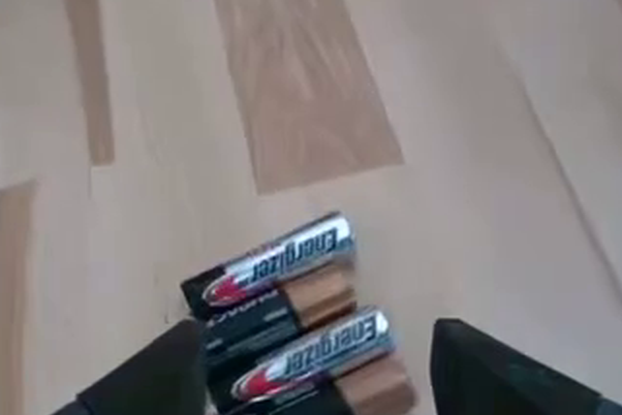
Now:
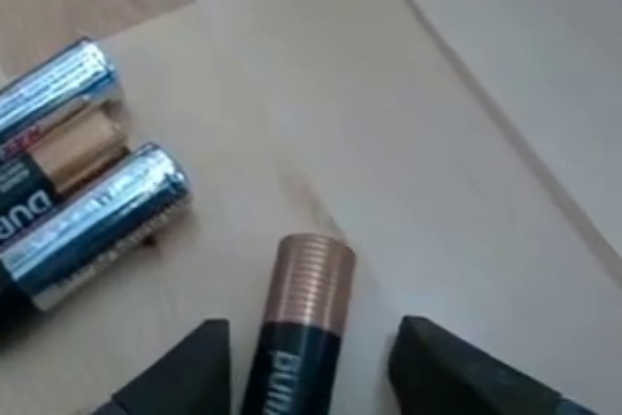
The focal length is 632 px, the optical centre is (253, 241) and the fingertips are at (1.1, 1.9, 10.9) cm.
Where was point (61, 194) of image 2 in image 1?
[304, 328]
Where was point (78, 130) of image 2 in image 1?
[323, 281]
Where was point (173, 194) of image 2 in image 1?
[385, 352]
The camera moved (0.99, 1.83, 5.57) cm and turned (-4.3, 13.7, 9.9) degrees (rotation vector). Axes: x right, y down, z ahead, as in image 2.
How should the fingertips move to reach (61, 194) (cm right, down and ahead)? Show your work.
Match in image 1: (304, 328)
Lens distortion: small
With the camera's turn undone = (304, 328) rotated by (4.3, -13.7, -9.9) degrees = (163, 284)
Parallax in x = 163 - 61 = 102 px
Pixels from centre = 163 - 253 = -90 px
Depth = (focal length × move right - pixels from centre × move ahead) / parallax = (632 × 0.99 - (-90) × 5.57) / 102 = (625.68 - (-501.3)) / 102 = 1126.98 / 102 = 11.0 cm
Right of the camera = (x - centre x) × depth / focal length = (61 - 253) × 11.0 / 632 = -3.3 cm
Down from the camera = (y - centre y) × depth / focal length = (194 - 241) × 11.0 / 632 = -0.8 cm
Offset = (right, down, depth) - fingertips = (-3.3, -0.8, 11.0) - (1.1, 1.9, 10.9) = (-4.4, -2.7, 0.1) cm
Between the fingers? no
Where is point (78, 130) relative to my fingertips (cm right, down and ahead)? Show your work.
Match in image 1: (323, 281)
Lens distortion: small
With the camera's turn undone = (323, 281) rotated by (4.3, -13.7, -9.9) degrees = (174, 234)
Parallax in y = 234 - 130 = 104 px
Pixels from centre = 234 - 241 = -7 px
Depth = (focal length × move down - pixels from centre × move ahead) / parallax = (632 × 1.83 - (-7) × 5.57) / 104 = (1156.56 - (-38.99)) / 104 = 1195.55 / 104 = 11.5 cm
Right of the camera = (x - centre x) × depth / focal length = (78 - 253) × 11.5 / 632 = -3.2 cm
Down from the camera = (y - centre y) × depth / focal length = (130 - 241) × 11.5 / 632 = -2.0 cm
Offset = (right, down, depth) - fingertips = (-3.2, -2.0, 11.5) - (1.1, 1.9, 10.9) = (-4.3, -3.9, 0.6) cm
Between the fingers? no
